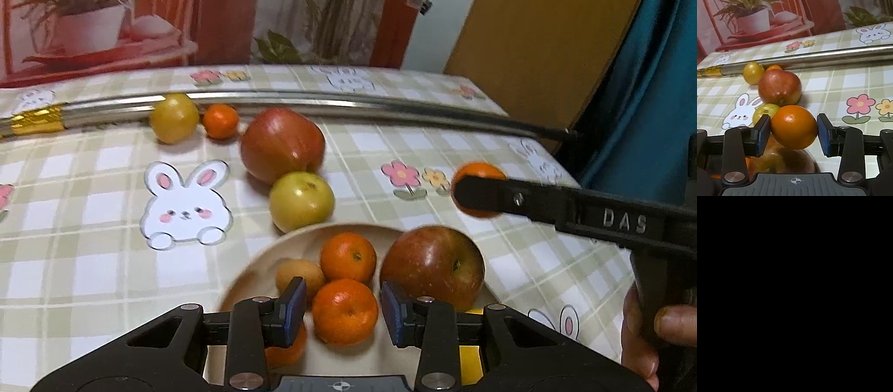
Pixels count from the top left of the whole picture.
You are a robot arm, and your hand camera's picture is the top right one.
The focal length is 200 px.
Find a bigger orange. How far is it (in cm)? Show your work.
Location: (794, 126)
Edge pixels: (778, 143), (809, 112)
Size in the image = √((809 - 778)² + (143 - 112)²) = 44 px
Actual size ≈ 3.0 cm
Depth = focal length × actual size / size in the image = 200 × 3.0 / 44 = 13.6 cm
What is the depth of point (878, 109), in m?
0.247
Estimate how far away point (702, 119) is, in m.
0.379
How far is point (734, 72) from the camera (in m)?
0.482
